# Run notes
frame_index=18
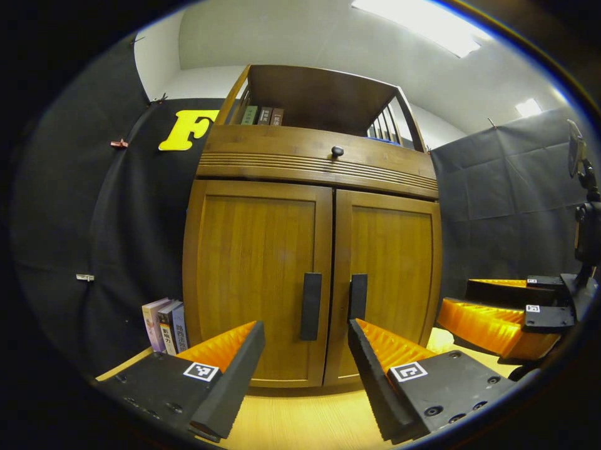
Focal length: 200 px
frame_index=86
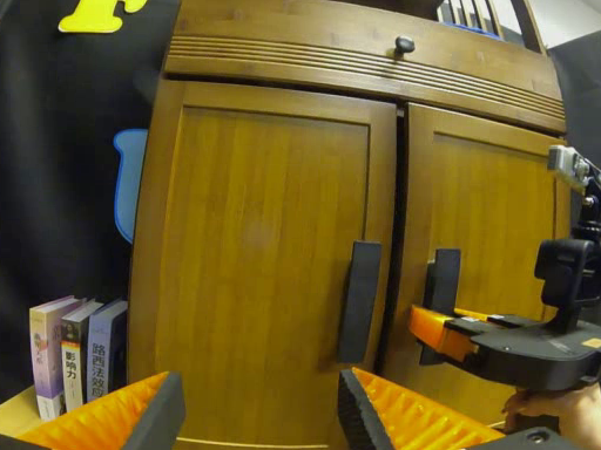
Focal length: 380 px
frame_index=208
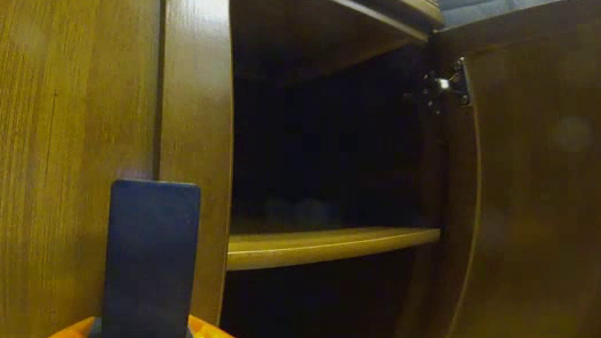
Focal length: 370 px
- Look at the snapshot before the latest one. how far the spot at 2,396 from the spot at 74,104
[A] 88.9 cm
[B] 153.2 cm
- A
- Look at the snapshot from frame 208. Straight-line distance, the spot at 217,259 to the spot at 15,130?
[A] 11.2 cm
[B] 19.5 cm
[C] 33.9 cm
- A
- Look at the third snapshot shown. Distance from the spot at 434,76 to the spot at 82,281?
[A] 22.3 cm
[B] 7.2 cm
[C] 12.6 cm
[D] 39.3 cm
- D
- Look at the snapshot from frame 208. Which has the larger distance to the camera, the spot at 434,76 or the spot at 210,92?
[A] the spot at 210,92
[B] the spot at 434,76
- B
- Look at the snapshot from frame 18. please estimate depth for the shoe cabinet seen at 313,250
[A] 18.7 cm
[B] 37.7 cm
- B
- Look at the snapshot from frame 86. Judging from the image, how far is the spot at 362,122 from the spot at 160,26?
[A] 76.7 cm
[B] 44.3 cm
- A
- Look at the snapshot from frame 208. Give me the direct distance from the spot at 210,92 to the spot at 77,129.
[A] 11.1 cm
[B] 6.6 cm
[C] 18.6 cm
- B
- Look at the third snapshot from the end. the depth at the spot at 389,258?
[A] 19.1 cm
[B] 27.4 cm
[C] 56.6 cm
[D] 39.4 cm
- D
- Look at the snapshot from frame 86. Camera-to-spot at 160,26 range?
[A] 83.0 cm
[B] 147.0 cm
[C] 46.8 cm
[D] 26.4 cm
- A
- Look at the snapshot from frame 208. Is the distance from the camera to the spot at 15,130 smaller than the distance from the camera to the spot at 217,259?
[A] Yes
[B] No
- A
